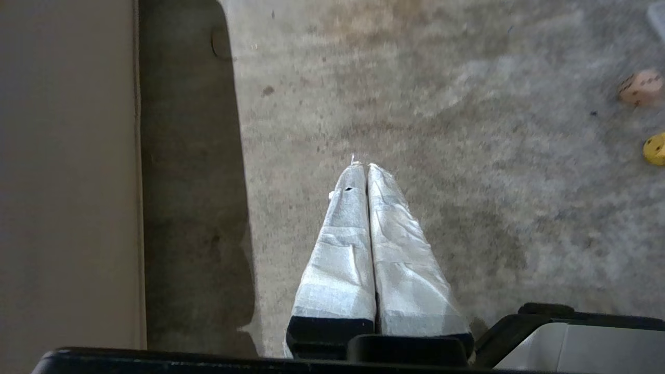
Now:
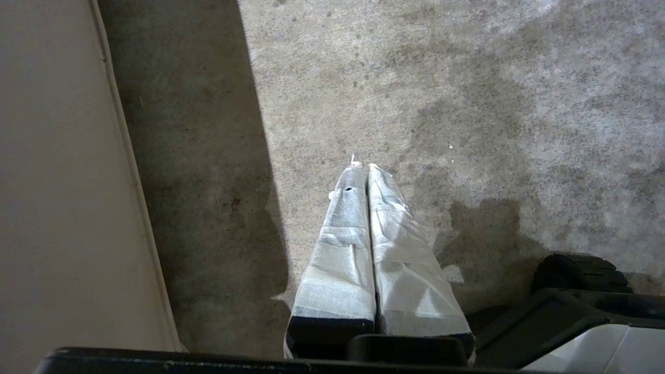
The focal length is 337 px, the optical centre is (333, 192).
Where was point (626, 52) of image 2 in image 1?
[515, 131]
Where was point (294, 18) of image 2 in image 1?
[275, 104]
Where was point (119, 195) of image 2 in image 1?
[126, 200]
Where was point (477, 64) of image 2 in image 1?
[409, 136]
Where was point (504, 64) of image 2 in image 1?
[429, 137]
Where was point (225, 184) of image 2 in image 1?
[209, 224]
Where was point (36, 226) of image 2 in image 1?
[73, 190]
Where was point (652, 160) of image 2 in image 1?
[552, 208]
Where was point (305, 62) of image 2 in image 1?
[281, 133]
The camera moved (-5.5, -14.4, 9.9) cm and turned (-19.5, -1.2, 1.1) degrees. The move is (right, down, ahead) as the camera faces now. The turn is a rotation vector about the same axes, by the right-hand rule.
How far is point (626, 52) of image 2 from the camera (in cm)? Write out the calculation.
Same point in image 1: (515, 131)
Lens distortion: small
Corrected for the turn = (515, 131) rotated by (19.5, 1.2, -1.1) degrees = (547, -7)
Disparity in x = 547 - 626 = -79 px
Pixels from centre = 547 - 333 = 214 px
Depth = (focal length · move right - pixels from centre · move ahead) / disparity = (337 · (-5.5) - 214 · 9.9) / (-79) = (-1853.5 - 2118.6) / (-79) = -3972.1 / (-79) = 50.3 cm
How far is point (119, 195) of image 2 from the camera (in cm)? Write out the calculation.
Same point in image 1: (126, 200)
Lens distortion: small
Corrected for the turn = (126, 200) rotated by (19.5, 1.2, -1.1) degrees = (125, 86)
Disparity in y = 86 - 195 = -109 px
Pixels from centre = 86 - 192 = -106 px
Depth = (focal length · move down - pixels from centre · move ahead) / disparity = (337 · (-14.4) - (-106) · 9.9) / (-109) = (-4852.8 - (-1049.4)) / (-109) = -3803.4 / (-109) = 34.9 cm
